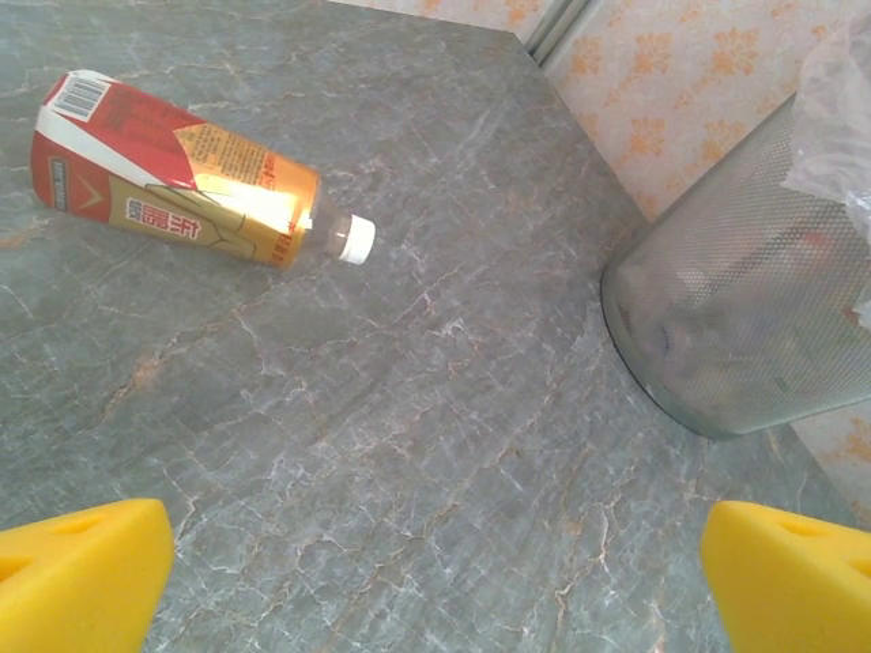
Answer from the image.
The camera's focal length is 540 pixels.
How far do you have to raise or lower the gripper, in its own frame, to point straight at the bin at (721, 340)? Down: 11.8 cm.
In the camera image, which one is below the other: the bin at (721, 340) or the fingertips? The fingertips.
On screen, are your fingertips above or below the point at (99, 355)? Below.
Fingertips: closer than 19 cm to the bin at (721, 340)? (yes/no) No.
